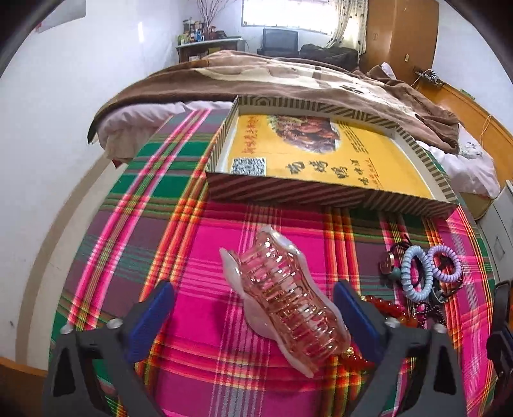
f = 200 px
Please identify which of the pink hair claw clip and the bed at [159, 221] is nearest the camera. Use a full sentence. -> Between the bed at [159, 221] and the pink hair claw clip, the nearer to the camera turns out to be the pink hair claw clip.
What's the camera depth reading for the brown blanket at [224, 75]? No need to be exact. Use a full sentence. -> The distance between the lens and the brown blanket at [224, 75] is 60 centimeters.
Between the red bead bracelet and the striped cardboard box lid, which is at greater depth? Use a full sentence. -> Depth comparison of the red bead bracelet and the striped cardboard box lid: the farther is the striped cardboard box lid.
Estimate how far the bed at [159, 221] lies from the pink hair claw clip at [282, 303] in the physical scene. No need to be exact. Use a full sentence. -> Going straight from the pink hair claw clip at [282, 303] to the bed at [159, 221] covers 14 centimeters.
